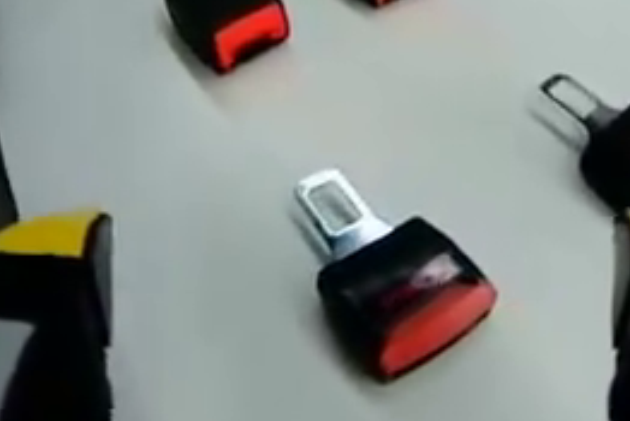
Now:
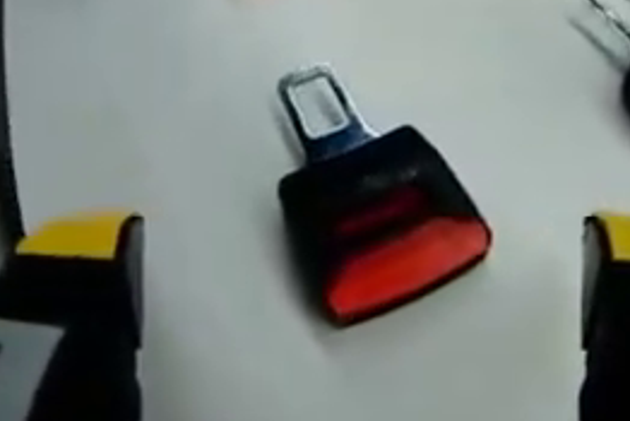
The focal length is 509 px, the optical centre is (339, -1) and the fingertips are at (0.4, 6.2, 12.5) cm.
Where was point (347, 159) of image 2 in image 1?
[369, 250]
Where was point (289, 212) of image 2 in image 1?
[326, 299]
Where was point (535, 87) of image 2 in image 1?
[508, 173]
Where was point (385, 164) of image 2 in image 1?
[403, 249]
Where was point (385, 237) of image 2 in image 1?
[414, 305]
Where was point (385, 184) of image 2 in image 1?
[407, 264]
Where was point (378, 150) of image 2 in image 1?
[394, 239]
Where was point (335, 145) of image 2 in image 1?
[355, 240]
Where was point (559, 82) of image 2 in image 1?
[525, 167]
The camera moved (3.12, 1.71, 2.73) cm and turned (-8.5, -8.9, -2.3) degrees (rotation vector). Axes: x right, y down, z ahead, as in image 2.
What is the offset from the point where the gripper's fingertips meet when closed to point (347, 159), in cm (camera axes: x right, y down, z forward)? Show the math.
Same point in image 1: (369, 250)
Lens distortion: noticeable, but triangulation still works here
Without the rotation = (369, 250) rotated by (8.5, 8.9, 2.3) degrees = (437, 168)
Shift in x = 437 - 347 = 90 px
Pixels from centre = 437 - 339 = 98 px
Depth = (focal length × move right - pixels from centre × move ahead) / shift = (509 × 3.12 - 98 × 2.73) / 90 = (1588.08 - 267.54) / 90 = 1320.54 / 90 = 14.7 cm
Right of the camera ≈ 0.2 cm
Down from the camera ≈ 4.8 cm
From the fingertips = (right, down, depth) - fingertips = (0.2, 4.8, 14.7) - (0.4, 6.2, 12.5) = (-0.2, -1.4, 2.2) cm
If I closed now, would that point be between the fingertips? no
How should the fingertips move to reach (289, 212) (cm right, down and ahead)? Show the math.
Same point in image 1: (326, 299)
Lens distortion: noticeable, but triangulation still works here
Without the rotation = (326, 299) rotated by (8.5, 8.9, 2.3) degrees = (394, 207)
Shift in x = 394 - 289 = 105 px
Pixels from centre = 394 - 339 = 55 px
Depth = (focal length × move right - pixels from centre × move ahead) / shift = (509 × 3.12 - 55 × 2.73) / 105 = (1588.08 - 150.15) / 105 = 1437.93 / 105 = 13.7 cm
Right of the camera ≈ -1.4 cm
Down from the camera ≈ 6.2 cm
From the fingertips = (right, down, depth) - fingertips = (-1.4, 6.2, 13.7) - (0.4, 6.2, 12.5) = (-1.8, 0.0, 1.2) cm
If I closed now, would that point be between the fingertips? maybe
